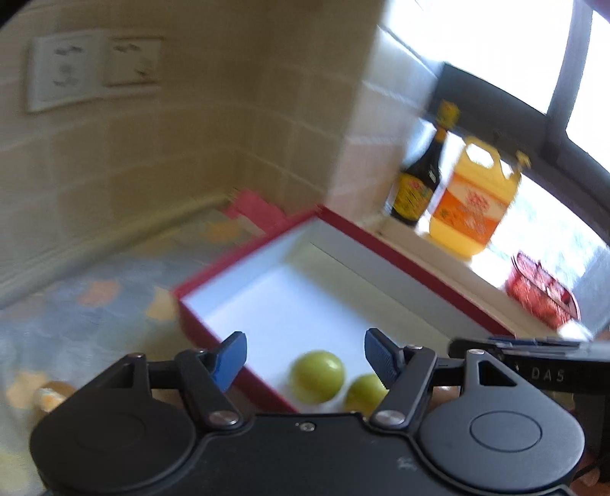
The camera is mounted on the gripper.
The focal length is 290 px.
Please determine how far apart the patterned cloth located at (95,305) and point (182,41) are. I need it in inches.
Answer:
13.3 in
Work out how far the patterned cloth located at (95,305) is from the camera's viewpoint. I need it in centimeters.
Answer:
25.8 cm
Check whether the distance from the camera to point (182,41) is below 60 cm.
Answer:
yes
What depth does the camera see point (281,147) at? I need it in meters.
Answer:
0.383 m
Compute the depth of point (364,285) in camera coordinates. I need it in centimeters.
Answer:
36.8 cm
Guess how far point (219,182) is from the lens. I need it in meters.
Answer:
0.458 m
